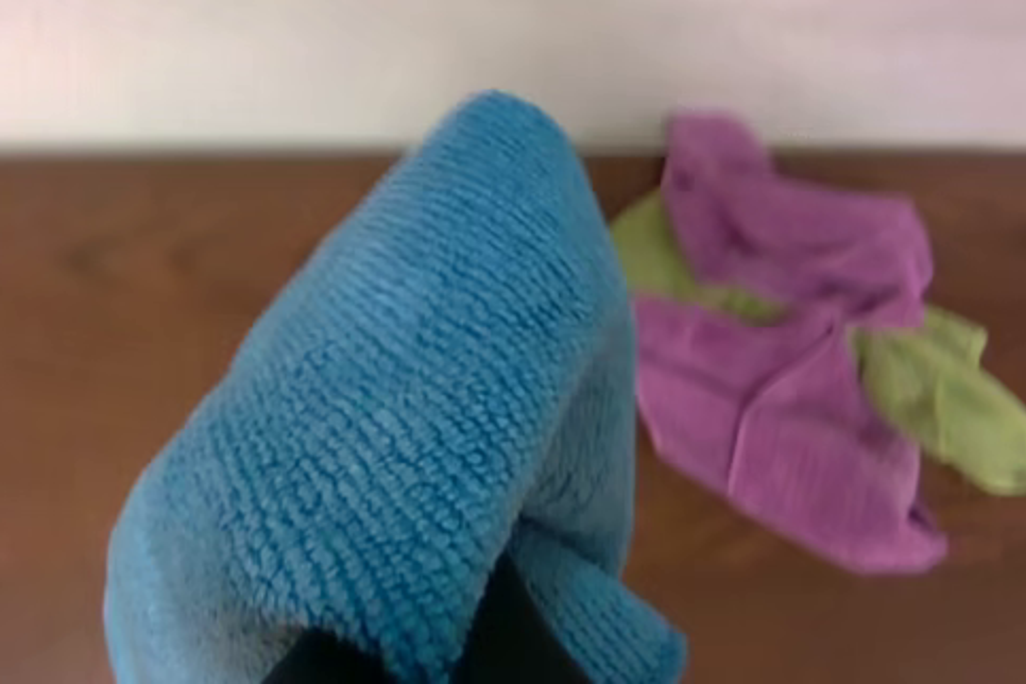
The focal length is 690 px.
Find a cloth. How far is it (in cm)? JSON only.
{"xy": [765, 425], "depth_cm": 48.8}
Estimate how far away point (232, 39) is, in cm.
51.8
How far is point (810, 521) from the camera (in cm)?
46.7
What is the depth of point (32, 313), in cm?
56.9
